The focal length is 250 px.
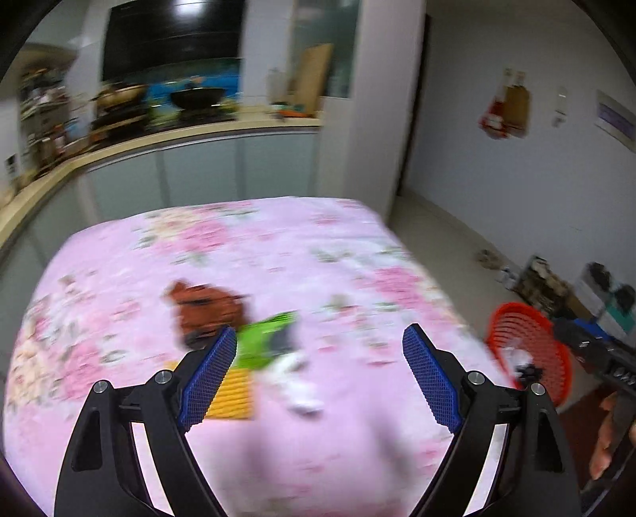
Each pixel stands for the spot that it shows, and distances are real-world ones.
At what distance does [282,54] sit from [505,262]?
2.25 metres

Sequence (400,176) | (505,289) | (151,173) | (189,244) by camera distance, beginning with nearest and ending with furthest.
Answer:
(189,244)
(151,173)
(505,289)
(400,176)

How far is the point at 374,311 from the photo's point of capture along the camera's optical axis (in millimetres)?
274

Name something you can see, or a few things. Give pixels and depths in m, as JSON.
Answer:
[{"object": "pink floral bed", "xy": [278, 271], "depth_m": 0.318}, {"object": "green wrapper", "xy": [266, 338], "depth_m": 0.185}]

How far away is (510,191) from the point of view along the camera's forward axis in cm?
140.8

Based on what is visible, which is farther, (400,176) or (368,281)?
(400,176)

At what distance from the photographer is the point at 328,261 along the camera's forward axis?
13.42 inches

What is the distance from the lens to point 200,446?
0.465ft

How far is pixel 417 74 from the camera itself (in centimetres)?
162.2

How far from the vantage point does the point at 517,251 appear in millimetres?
1471

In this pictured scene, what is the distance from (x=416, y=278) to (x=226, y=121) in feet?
3.35

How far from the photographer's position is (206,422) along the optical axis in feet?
0.52

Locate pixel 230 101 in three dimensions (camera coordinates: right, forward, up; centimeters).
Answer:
(-54.3, 121.2, 101.4)

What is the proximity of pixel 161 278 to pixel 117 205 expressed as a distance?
0.91 meters

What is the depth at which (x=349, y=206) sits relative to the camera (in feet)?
1.59

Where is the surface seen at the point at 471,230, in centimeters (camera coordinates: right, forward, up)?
(135.1, 184.0, 29.9)

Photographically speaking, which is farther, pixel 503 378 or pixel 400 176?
pixel 400 176

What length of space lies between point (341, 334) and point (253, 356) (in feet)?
0.33
